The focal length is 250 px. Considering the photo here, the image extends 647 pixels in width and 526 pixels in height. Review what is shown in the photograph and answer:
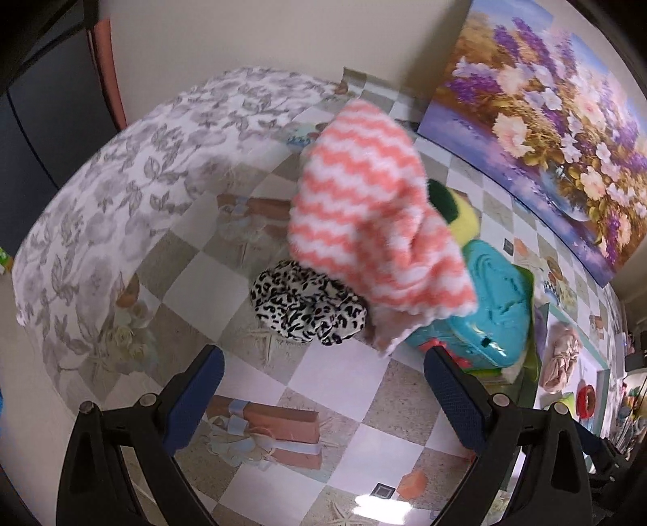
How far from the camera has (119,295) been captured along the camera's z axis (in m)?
0.18

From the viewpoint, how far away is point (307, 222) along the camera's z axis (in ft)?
0.50

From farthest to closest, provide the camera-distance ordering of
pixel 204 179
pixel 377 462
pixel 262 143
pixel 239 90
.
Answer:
pixel 239 90
pixel 262 143
pixel 204 179
pixel 377 462

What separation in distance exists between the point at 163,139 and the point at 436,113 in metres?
0.45

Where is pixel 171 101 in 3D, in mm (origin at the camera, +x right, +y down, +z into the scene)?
(-313, -366, 344)

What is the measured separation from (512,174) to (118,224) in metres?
0.60

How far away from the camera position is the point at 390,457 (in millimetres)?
161

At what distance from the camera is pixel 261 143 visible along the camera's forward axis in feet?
0.96

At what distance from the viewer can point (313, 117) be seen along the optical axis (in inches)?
13.22

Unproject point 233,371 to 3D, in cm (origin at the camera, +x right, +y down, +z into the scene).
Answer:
(-7.1, 7.4, 17.8)

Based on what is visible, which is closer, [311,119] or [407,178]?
[407,178]

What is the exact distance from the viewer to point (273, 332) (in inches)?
7.67

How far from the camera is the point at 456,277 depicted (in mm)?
122

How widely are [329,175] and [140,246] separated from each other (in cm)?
21.3

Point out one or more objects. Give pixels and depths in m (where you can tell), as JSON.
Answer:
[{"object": "pink-and-white striped cloth", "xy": [371, 226], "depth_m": 0.150}, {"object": "flower painting", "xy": [546, 121]}]

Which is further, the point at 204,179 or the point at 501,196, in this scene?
the point at 501,196

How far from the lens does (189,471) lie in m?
0.13

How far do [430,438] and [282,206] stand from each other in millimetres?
268
